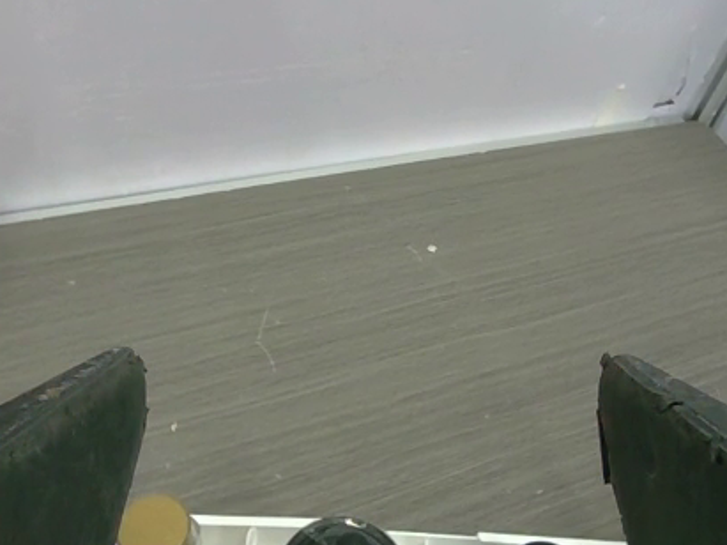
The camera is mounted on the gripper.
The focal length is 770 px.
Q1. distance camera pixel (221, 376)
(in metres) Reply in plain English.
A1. Looking through the camera, pixel (221, 376) is about 0.534 m away.

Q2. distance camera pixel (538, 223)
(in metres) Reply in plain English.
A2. Looking through the camera, pixel (538, 223) is about 0.689 m away.

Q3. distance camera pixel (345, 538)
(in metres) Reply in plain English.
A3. Looking through the camera, pixel (345, 538) is about 0.353 m away.

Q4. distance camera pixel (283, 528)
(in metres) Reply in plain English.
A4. Looking through the camera, pixel (283, 528) is about 0.432 m away.

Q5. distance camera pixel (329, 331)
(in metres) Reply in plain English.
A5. Looking through the camera, pixel (329, 331) is about 0.573 m away.

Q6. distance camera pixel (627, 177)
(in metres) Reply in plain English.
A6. Looking through the camera, pixel (627, 177) is about 0.755 m away.

